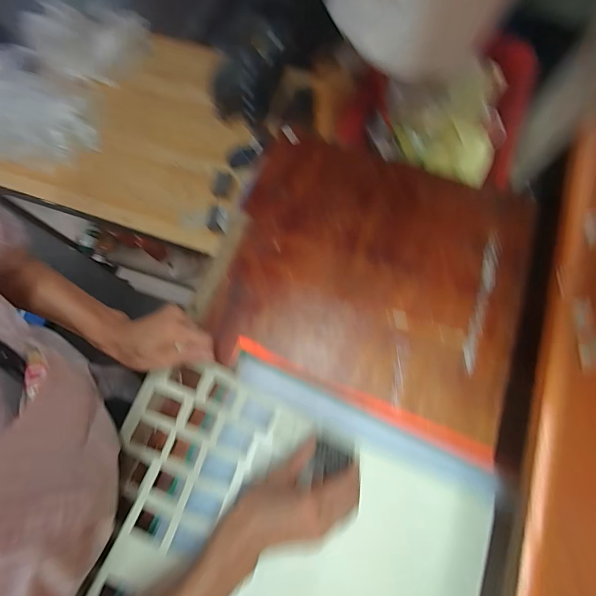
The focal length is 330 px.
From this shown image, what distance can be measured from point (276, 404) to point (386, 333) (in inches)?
7.88

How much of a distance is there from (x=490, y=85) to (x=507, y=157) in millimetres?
189

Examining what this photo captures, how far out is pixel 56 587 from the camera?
28.1cm

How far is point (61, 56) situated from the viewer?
3.064 ft

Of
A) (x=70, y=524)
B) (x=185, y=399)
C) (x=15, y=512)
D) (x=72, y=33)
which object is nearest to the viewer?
(x=15, y=512)

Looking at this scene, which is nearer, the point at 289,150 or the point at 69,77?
the point at 289,150

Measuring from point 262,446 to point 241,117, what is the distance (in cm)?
78.5

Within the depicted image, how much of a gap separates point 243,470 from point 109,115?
976mm

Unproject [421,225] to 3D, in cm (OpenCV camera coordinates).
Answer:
(20.4, -11.9, 54.9)

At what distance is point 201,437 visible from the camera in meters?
0.433

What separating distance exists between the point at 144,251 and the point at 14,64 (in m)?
0.617

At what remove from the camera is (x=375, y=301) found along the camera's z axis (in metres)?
0.531

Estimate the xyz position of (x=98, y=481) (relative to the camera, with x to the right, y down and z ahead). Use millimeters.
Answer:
(-194, 179, 326)

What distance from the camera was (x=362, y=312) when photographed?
1.738 feet

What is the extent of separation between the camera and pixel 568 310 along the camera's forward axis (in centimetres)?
38.1

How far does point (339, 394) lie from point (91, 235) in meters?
1.189

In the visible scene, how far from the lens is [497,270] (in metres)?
0.546

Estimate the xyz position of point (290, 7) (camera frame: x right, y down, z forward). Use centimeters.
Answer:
(-4.4, -162.4, 186.8)

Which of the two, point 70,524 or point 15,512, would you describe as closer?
point 15,512

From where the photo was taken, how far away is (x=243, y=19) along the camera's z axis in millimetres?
1932

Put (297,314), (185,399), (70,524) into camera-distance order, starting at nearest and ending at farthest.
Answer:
(70,524), (185,399), (297,314)

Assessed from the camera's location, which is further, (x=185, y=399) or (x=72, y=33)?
(x=72, y=33)

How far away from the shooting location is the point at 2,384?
0.257 meters
